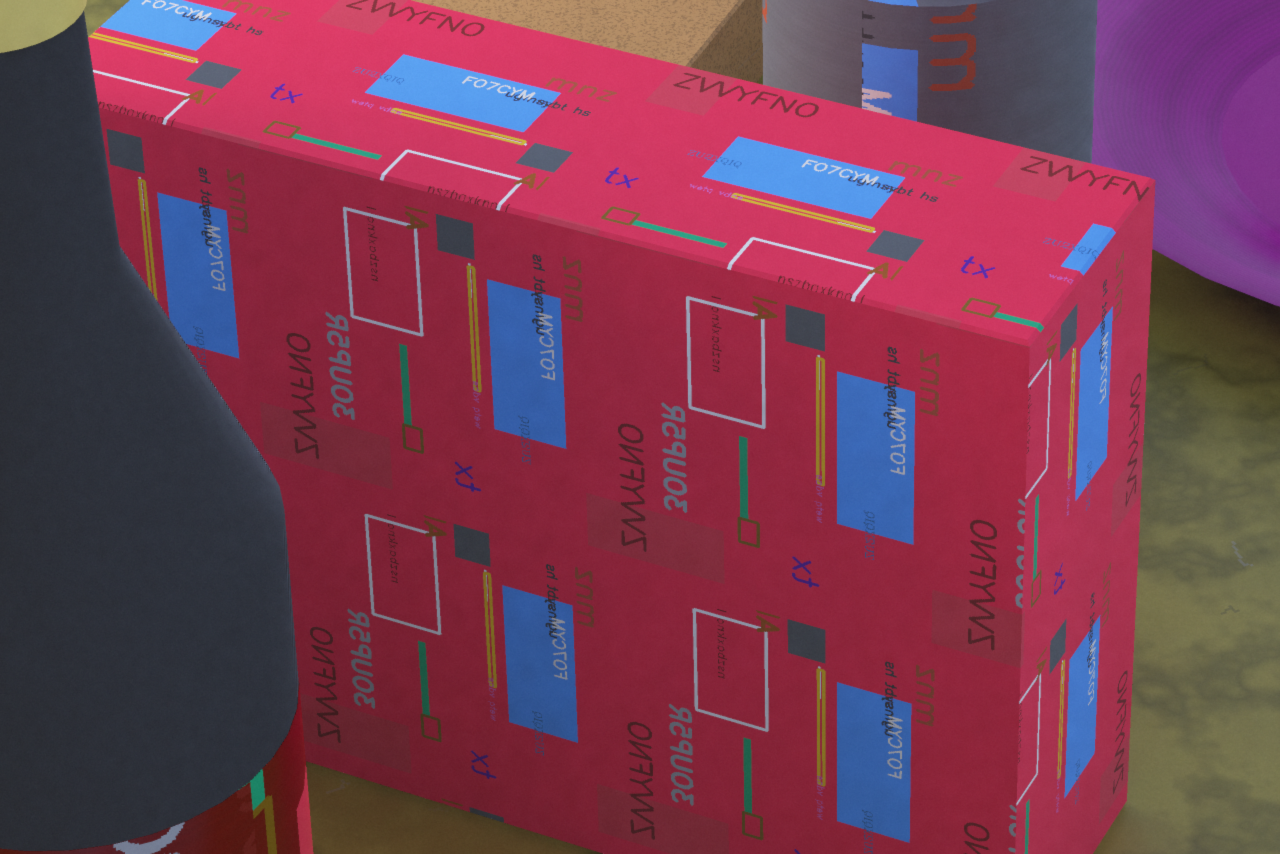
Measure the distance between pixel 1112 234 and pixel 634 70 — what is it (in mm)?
108

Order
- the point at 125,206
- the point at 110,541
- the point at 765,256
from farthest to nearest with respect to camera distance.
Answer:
the point at 125,206
the point at 765,256
the point at 110,541

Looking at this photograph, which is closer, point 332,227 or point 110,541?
point 110,541

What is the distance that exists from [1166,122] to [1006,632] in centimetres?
32.1

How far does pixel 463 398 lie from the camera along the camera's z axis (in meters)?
0.942

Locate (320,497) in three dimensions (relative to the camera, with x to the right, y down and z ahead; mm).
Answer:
(-65, 14, 975)

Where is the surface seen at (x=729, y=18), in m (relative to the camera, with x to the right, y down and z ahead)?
(0.022, -0.102, 1.210)

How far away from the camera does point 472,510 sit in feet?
3.141

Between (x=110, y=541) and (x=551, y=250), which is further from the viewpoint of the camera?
(x=551, y=250)

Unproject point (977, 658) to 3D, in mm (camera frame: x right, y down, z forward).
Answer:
(64, 44, 917)

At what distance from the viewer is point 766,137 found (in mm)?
928

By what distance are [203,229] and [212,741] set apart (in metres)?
0.201

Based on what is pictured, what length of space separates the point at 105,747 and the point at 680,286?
18.6cm

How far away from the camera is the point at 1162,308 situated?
3.780 feet

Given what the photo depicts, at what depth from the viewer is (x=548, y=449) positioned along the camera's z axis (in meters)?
0.939

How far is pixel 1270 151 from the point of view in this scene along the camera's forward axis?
3.938ft

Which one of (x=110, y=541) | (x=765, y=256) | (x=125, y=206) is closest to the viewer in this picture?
(x=110, y=541)

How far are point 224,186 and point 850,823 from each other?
176 millimetres

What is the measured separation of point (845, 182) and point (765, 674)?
101 millimetres

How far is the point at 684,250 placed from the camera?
35.31 inches

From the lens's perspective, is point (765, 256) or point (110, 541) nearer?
point (110, 541)

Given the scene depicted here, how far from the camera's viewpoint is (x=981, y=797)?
936 mm

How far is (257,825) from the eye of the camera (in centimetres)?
78.8
